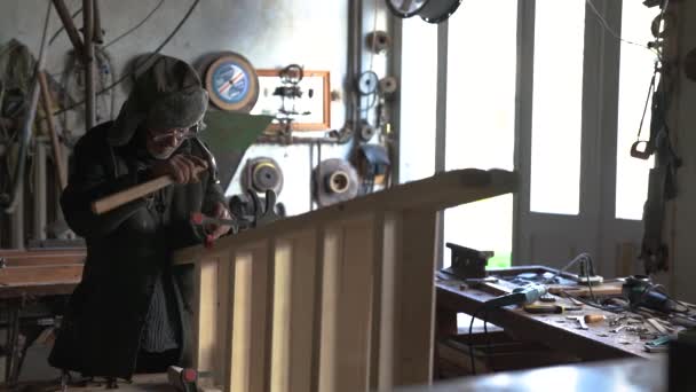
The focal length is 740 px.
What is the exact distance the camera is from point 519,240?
16.0 ft

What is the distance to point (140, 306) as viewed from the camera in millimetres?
1809

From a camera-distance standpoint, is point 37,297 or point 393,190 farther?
point 37,297

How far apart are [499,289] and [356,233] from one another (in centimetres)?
139

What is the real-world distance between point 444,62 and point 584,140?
69.0 inches

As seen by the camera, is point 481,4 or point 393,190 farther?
point 481,4

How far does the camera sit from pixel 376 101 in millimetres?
6266

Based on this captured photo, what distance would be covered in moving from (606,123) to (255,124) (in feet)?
6.56

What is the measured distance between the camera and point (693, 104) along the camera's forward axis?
11.2ft

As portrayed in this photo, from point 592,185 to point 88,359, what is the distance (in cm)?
322

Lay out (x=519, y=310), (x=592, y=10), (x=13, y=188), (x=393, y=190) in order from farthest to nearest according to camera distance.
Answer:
(x=13, y=188) → (x=592, y=10) → (x=519, y=310) → (x=393, y=190)

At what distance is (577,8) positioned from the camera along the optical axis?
448 centimetres

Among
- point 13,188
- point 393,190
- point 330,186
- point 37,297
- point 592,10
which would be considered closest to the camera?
point 393,190

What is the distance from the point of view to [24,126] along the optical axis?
4754 millimetres

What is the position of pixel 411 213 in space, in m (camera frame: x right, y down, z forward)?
(0.10, 0.03, 1.11)

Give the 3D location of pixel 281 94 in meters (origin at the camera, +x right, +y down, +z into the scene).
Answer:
(-0.53, -0.80, 5.86)

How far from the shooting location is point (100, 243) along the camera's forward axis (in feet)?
6.08

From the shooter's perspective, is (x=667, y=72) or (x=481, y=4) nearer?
(x=667, y=72)

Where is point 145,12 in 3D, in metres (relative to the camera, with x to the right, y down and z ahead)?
(-1.53, -1.39, 5.57)

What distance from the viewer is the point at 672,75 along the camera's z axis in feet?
11.5

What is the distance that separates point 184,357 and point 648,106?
9.34ft

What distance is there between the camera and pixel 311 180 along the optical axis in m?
6.11

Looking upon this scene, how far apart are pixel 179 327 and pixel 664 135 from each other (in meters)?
2.60
